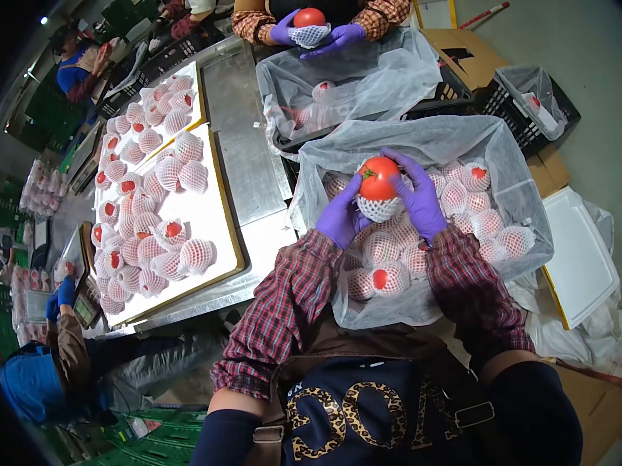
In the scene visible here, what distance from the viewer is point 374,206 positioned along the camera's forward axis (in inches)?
13.61

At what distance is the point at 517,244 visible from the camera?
368 millimetres

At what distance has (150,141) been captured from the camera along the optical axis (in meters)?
0.643

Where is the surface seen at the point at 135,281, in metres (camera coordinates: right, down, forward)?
(-0.503, 0.132, 0.533)

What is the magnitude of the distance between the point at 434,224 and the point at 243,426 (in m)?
0.359

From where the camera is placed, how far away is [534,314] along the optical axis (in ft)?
3.117

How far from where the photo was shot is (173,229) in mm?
523

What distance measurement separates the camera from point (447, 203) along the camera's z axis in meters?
0.541

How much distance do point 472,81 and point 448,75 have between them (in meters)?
0.671

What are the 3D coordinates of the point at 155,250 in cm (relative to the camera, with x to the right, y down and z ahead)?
(-41.0, 4.4, 53.0)

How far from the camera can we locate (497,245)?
392 mm

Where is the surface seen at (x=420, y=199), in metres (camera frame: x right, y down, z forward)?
(0.153, -0.048, 0.308)

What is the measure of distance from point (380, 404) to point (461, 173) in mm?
588

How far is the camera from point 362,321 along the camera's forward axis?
1.165 feet

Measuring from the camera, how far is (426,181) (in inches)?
12.33

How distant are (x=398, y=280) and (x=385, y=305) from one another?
0.435ft

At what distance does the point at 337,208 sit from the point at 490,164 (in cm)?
41.7
